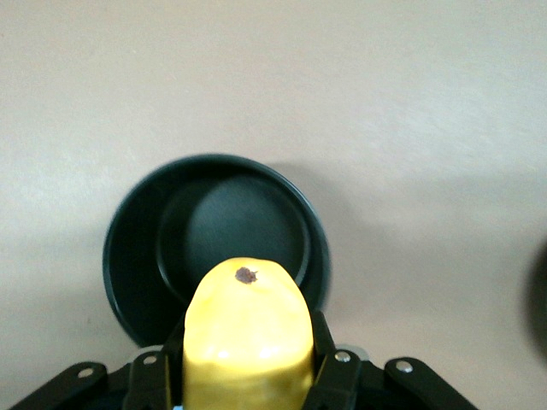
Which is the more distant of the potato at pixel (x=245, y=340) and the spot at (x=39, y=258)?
spot at (x=39, y=258)

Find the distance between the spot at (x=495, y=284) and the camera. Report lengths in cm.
32.4

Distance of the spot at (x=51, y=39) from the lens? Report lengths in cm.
32.2

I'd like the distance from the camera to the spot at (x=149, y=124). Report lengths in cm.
32.5

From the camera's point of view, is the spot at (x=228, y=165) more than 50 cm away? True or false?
False.

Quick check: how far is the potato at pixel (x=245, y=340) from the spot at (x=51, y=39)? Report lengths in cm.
36.5

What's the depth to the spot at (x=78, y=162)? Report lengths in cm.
33.1

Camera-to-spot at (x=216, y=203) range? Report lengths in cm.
32.5

